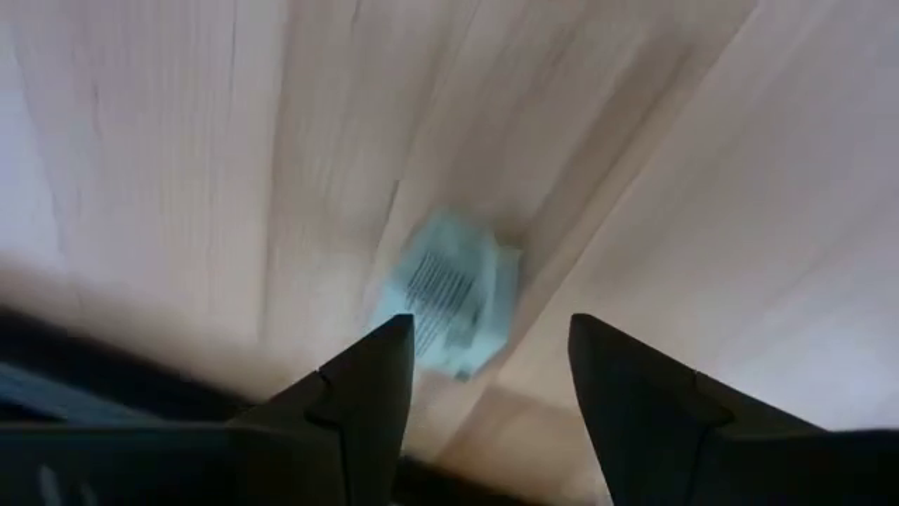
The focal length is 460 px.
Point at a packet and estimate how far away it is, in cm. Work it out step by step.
Pixel: (448, 293)
Endpoints: (391, 269), (511, 328)
Size in the image = √((511 - 391)² + (328 - 269)²) = 134 px
Actual size ≈ 3.6 cm
Distance = focal length · actual size / size in the image = 460 · 3.6 / 134 = 12.4 cm
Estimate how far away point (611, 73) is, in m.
0.087
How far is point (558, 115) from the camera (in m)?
0.093
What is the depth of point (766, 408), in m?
0.062
